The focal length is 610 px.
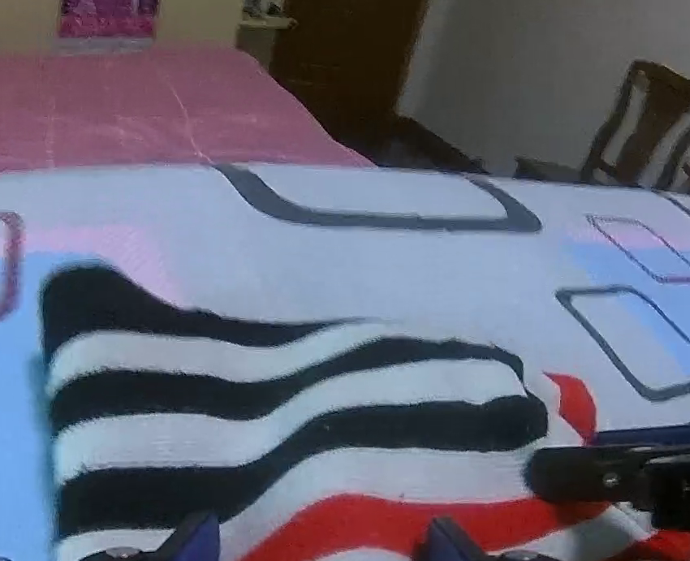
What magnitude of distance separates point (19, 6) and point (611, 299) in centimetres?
224.8

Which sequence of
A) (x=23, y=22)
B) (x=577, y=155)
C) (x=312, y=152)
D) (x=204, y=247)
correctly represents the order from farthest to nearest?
(x=577, y=155)
(x=23, y=22)
(x=312, y=152)
(x=204, y=247)

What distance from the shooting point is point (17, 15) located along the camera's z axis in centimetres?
188.8

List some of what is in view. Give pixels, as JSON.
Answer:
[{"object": "small knitted striped sweater", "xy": [306, 452]}]

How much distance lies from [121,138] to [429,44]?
2489mm

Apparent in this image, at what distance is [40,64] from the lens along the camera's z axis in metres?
1.581

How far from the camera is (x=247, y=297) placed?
0.321m

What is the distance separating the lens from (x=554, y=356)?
13.50 inches

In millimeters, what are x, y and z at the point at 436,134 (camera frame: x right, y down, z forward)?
(496, -810, 3294)

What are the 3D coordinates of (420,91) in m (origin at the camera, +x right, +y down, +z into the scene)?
(0.421, -1.078, 3.356)

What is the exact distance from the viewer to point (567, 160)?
253.1 centimetres

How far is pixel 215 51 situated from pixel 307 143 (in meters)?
0.864

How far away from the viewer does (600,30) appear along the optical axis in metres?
2.307

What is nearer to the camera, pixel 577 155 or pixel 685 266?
pixel 685 266

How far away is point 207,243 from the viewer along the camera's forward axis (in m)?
0.356

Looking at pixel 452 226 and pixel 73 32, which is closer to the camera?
pixel 452 226

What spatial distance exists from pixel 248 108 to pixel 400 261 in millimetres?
1160

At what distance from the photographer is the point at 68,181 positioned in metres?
0.391
